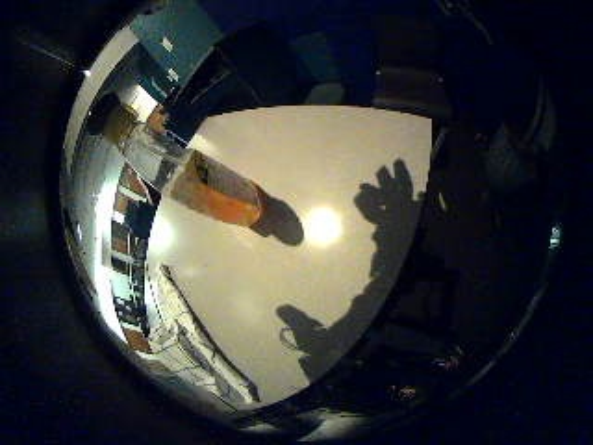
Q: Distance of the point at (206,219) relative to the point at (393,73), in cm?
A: 114.3
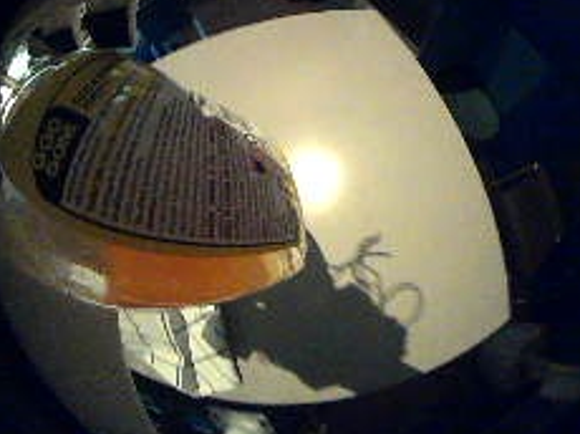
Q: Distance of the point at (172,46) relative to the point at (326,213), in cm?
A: 256.3
